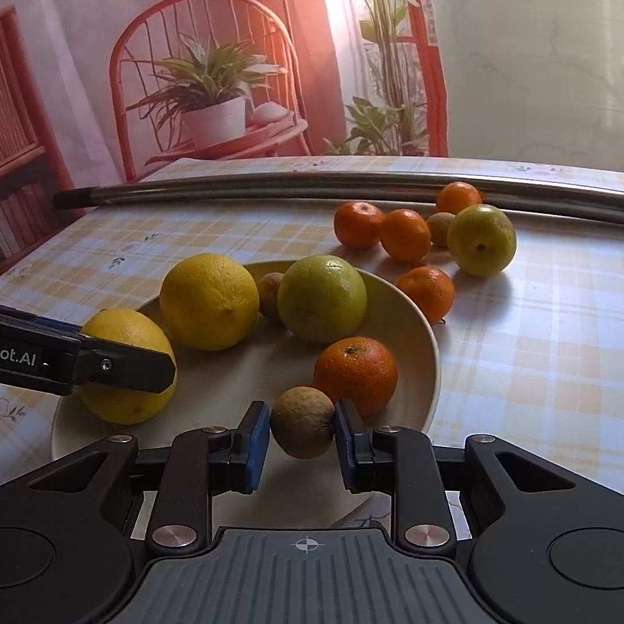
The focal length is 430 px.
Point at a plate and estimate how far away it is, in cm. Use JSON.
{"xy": [217, 383], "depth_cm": 22.6}
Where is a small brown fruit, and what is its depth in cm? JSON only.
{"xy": [303, 412], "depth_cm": 13.1}
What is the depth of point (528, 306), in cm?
23.3
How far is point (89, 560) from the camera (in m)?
0.048
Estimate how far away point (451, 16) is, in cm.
103.4
